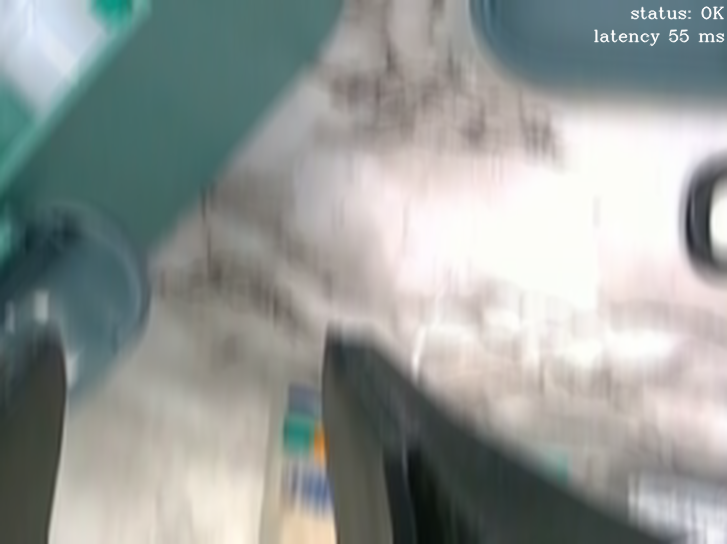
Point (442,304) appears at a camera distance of 11.6 inches.
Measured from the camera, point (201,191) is 11.5 inches away.
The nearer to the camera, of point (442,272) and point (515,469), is point (515,469).
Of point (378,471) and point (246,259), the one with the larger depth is point (246,259).
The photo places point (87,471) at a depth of 12.4 inches.
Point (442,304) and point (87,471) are 4.9 inches apart.
